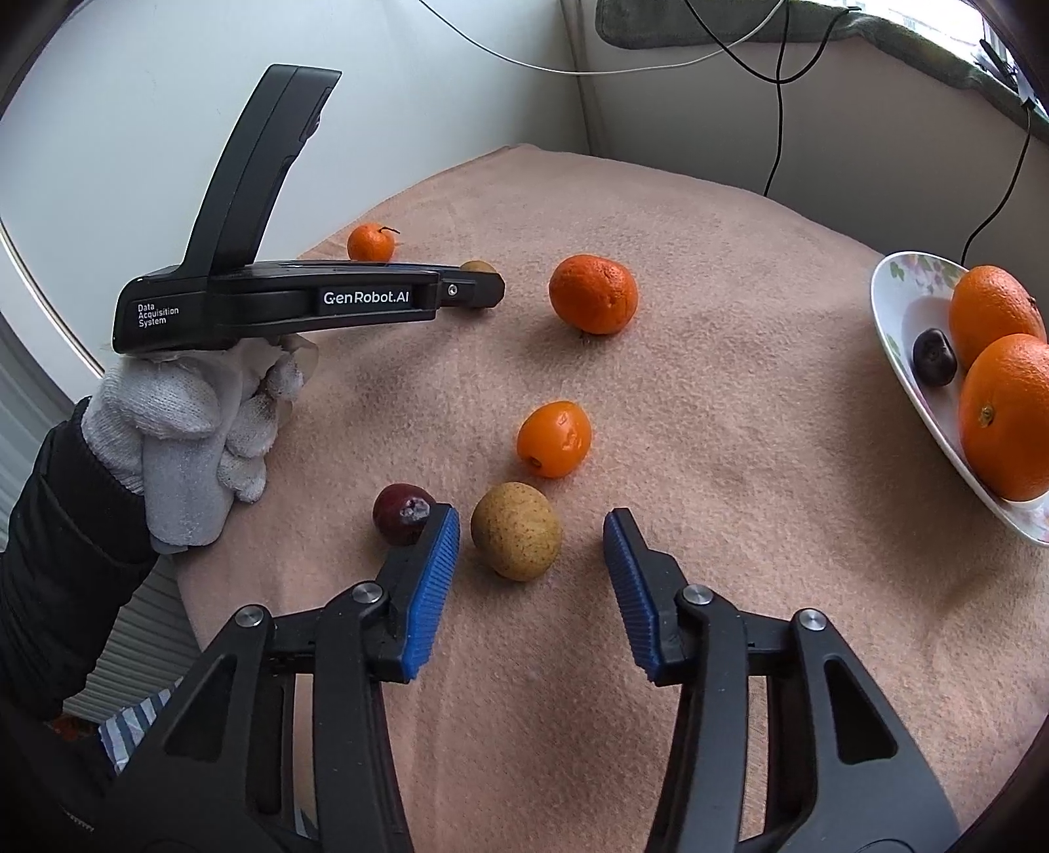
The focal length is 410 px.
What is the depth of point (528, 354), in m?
0.19
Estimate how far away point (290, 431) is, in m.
0.19
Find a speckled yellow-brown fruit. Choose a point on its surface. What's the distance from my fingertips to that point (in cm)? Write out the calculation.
Where the fingertips would meet: pixel (530, 526), depth ≈ 12.9 cm
Speckled yellow-brown fruit: pixel (515, 528), depth ≈ 11.1 cm
Ahead = object depth - fingertip depth = 11.1 - 12.9 = -1.8 cm
Right of the fingertips ≈ -0.4 cm
Down from the fingertips ≈ -0.5 cm
Straight-line distance = √(ahead² + right² + down²) = √((-1.8)² + (-0.4)² + (-0.5)²) = 1.9 cm
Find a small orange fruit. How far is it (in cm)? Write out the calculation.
Location: (555, 436)
Edges: (528, 466), (583, 411)
Size in the image = √((583 - 528)² + (466 - 411)²) = 78 px
Physical size ≈ 2.7 cm
Distance = focal length × physical size / size in the image = 410 × 2.7 / 78 = 14.2 cm
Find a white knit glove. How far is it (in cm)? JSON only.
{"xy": [183, 428], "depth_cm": 10.9}
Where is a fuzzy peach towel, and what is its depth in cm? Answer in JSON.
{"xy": [762, 442], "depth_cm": 13.4}
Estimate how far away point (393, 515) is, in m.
0.12
